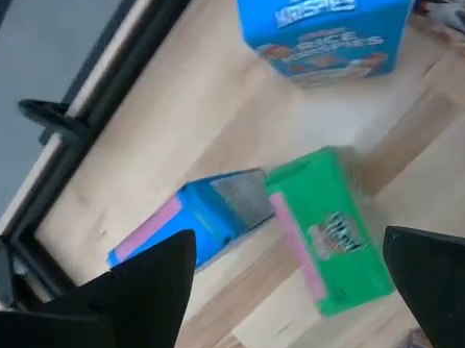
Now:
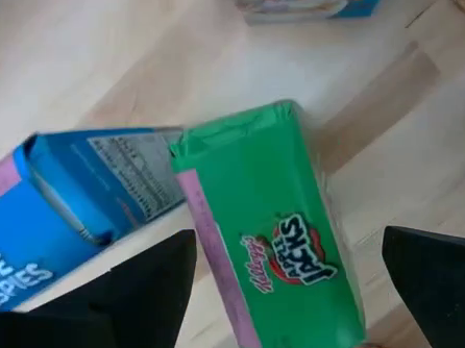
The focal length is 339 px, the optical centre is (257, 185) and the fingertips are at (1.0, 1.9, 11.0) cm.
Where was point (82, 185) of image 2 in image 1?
[212, 210]
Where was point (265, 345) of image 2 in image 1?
[329, 293]
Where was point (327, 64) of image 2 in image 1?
[363, 111]
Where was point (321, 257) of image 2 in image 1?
[356, 236]
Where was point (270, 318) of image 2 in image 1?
[330, 273]
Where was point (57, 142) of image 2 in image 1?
[198, 185]
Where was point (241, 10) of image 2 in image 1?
[295, 83]
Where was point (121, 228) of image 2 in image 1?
[235, 233]
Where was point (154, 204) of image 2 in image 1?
[251, 218]
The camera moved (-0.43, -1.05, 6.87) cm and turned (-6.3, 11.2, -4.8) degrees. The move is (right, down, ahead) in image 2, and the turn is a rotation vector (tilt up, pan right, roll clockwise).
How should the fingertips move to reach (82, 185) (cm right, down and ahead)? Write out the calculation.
Same point in image 1: (212, 210)
Lens distortion: small
Corrected for the turn = (212, 210) rotated by (6.3, -11.2, 4.8) degrees = (142, 166)
Disparity in x = 142 - 82 = 60 px
Pixels from centre = 142 - 257 = -115 px
Depth = (focal length * move right - pixels from centre * move ahead) / disparity = (339 * (-0.43) - (-115) * 6.87) / 60 = (-145.77 - (-790.05)) / 60 = 644.28 / 60 = 10.7 cm
Right of the camera = (x - centre x) * depth / focal length = (82 - 257) * 10.7 / 339 = -5.5 cm
Down from the camera = (y - centre y) * depth / focal length = (185 - 185) * 10.7 / 339 = 0.0 cm
Offset = (right, down, depth) - fingertips = (-5.5, 0.0, 10.7) - (1.0, 1.9, 11.0) = (-6.5, -1.9, -0.3) cm
If I closed now, would that point be between the fingertips? no
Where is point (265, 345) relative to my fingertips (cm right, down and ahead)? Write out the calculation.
Same point in image 1: (329, 293)
Lens distortion: small
Corrected for the turn = (329, 293) rotated by (6.3, -11.2, 4.8) degrees = (253, 254)
Disparity in y = 254 - 345 = -91 px
Pixels from centre = 254 - 185 = 69 px
Depth = (focal length * move down - pixels from centre * move ahead) / disparity = (339 * (-1.05) - 69 * 6.87) / (-91) = (-355.95 - 474.03) / (-91) = -829.98 / (-91) = 9.1 cm
Right of the camera = (x - centre x) * depth / focal length = (265 - 257) * 9.1 / 339 = 0.2 cm
Down from the camera = (y - centre y) * depth / focal length = (345 - 185) * 9.1 / 339 = 4.3 cm
Offset = (right, down, depth) - fingertips = (0.2, 4.3, 9.1) - (1.0, 1.9, 11.0) = (-0.8, 2.4, -1.9) cm
If I closed now, would that point be between the fingertips? maybe
